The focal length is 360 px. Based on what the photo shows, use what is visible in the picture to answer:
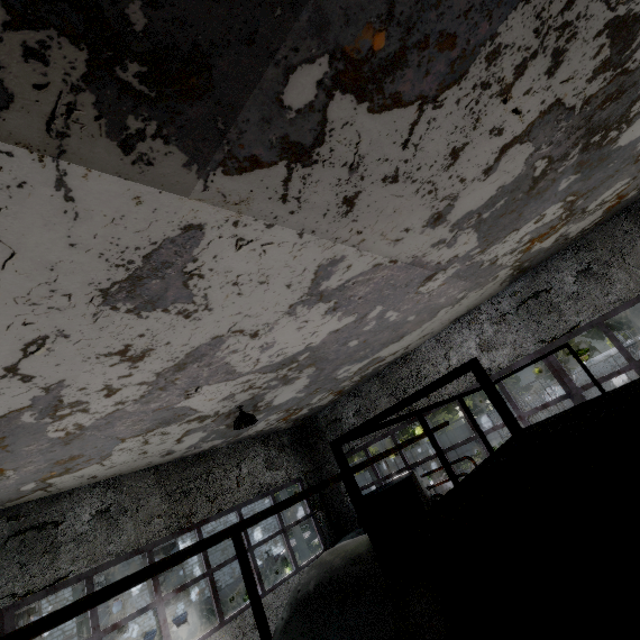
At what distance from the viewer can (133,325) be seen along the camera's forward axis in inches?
165

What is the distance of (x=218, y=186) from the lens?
300 centimetres

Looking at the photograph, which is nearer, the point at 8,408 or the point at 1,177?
the point at 1,177

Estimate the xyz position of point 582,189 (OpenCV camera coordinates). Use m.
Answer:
(4.58, -2.28, 6.02)

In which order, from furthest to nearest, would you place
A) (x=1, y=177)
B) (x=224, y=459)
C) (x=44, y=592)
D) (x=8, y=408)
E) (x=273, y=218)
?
(x=224, y=459)
(x=44, y=592)
(x=8, y=408)
(x=273, y=218)
(x=1, y=177)

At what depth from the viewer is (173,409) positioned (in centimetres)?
707

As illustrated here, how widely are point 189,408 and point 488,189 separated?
6.61 metres

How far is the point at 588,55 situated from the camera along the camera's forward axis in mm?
3360

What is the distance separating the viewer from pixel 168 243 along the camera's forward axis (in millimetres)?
3323

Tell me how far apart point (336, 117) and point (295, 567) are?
12.5 metres

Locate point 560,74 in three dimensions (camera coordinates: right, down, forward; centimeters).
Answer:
(240, -244, 343)

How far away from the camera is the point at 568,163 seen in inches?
199

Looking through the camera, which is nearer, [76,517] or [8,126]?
[8,126]

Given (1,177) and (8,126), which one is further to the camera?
(1,177)

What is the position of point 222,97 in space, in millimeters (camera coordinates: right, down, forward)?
(-637, -1477, 2392)

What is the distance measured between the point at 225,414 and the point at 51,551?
445 centimetres

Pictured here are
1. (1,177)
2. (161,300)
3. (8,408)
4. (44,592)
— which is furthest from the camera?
(44,592)

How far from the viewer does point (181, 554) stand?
415 centimetres

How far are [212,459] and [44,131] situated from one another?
1089 cm

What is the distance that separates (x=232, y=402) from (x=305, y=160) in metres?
6.37

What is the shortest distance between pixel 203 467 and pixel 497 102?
11.4 m

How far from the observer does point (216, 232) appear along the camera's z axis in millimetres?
3446

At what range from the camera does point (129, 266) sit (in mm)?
3385
